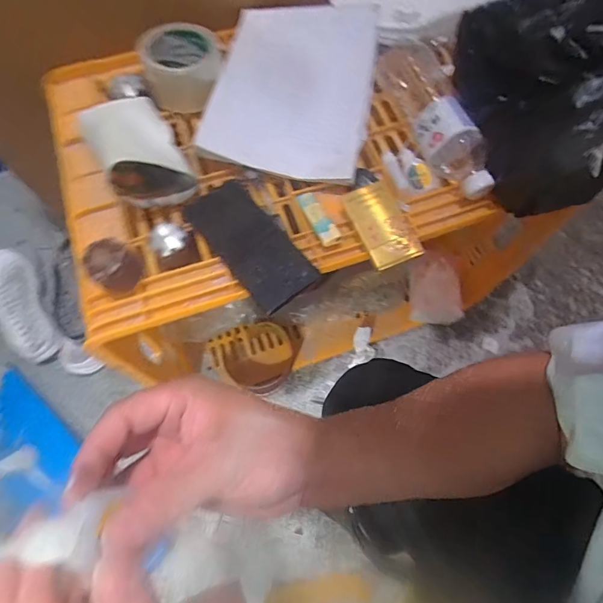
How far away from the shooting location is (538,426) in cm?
28.7

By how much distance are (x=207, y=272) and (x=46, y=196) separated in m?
0.432

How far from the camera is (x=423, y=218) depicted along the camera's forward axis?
0.486m

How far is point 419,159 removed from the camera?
19.47 inches

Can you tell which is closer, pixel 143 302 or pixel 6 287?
pixel 143 302

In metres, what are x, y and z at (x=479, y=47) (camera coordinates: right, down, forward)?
(0.177, -0.252, 0.407)

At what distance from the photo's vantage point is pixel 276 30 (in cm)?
56.4

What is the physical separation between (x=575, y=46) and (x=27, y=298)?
3.276 ft

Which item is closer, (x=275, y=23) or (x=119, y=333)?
(x=119, y=333)

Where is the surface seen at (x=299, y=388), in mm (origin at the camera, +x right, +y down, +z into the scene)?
(-3, 183, 862)

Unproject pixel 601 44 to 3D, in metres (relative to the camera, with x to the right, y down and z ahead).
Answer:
(0.257, -0.220, 0.351)

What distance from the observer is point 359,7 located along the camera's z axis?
0.543 metres

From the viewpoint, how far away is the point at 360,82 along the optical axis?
0.625 m

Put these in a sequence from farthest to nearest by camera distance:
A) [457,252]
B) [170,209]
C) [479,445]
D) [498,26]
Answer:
[457,252] → [170,209] → [498,26] → [479,445]

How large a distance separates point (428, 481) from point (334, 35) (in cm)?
55.6

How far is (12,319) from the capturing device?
86.8 cm

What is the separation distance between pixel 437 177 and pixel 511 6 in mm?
172

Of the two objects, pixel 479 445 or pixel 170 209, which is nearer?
pixel 479 445

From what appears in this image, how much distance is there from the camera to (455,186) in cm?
49.8

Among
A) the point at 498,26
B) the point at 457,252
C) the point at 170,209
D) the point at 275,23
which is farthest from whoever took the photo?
the point at 457,252

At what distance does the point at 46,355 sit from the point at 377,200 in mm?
762

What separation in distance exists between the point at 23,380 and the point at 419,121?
87.4cm

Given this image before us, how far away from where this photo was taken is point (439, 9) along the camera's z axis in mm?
595
